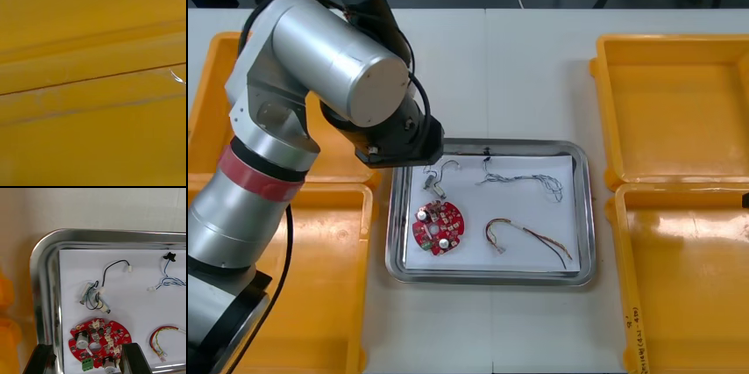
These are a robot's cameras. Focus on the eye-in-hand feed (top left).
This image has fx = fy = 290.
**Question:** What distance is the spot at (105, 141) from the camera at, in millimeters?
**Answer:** 221 mm.

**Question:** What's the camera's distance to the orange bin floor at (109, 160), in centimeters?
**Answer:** 22.4 cm.

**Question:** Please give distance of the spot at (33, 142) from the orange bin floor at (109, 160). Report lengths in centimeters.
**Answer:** 6.1 cm.

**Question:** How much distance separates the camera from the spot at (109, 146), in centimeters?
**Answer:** 22.2 cm.

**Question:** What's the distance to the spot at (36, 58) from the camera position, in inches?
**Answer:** 5.8 in.

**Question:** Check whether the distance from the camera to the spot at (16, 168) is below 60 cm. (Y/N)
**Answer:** Y.

